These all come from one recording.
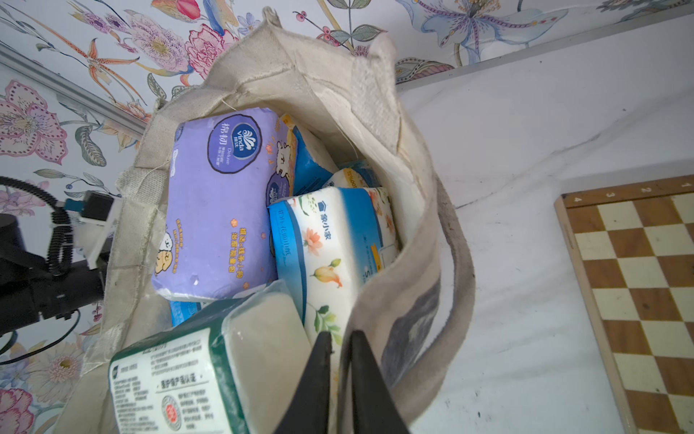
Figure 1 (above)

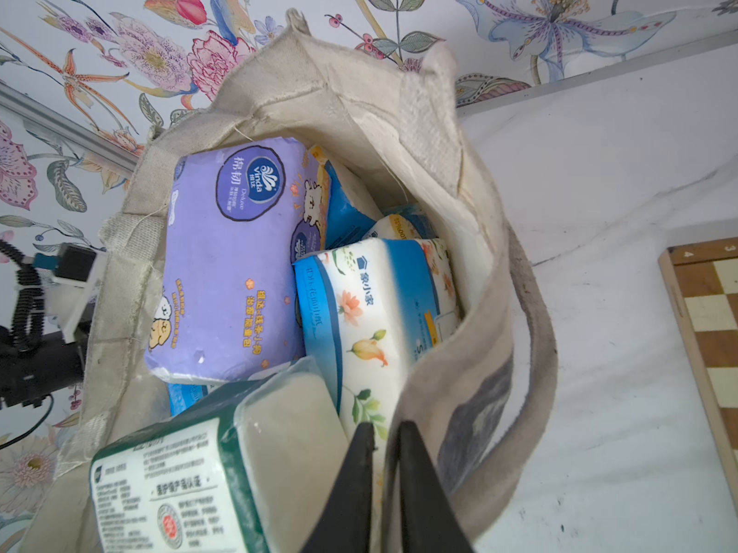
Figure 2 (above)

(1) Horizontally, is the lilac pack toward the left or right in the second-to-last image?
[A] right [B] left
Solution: [B]
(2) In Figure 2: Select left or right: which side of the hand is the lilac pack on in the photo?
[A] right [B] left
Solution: [B]
